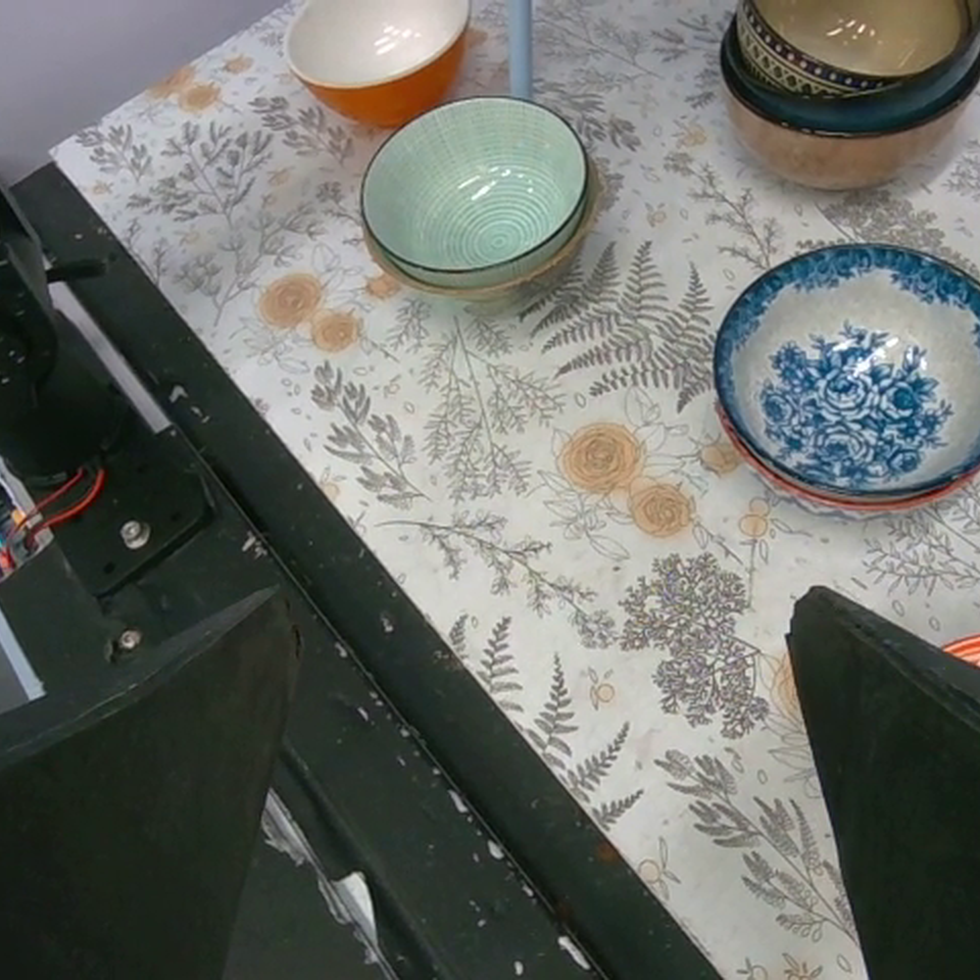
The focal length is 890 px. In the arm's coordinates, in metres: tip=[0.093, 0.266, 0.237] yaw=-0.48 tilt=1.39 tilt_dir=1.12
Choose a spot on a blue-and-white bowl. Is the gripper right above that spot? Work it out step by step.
Blue-and-white bowl: at (870, 368)
Where the gripper would land: (646, 827)
Offset right in the image ≈ 0.115 m
Offset up in the image ≈ 0.189 m
Image right, in the arm's axes = (cos(yaw), sin(yaw)) = (cos(-0.48), sin(-0.48)) = (0.887, -0.462)
Image up, in the arm's axes = (-sin(yaw), cos(yaw)) = (0.462, 0.887)
Move = offset right × image right + offset up × image up = 0.115 × (0.887, -0.462) + 0.189 × (0.462, 0.887) = (0.189, 0.115) m
Goal = tip + move = (0.093, 0.266) + (0.189, 0.115) = (0.282, 0.381) m
Length of the move = √(0.189² + 0.115²) = 0.221 m
Lined up (within 0.02 m)? 0.221 ≥ 0.02, so no
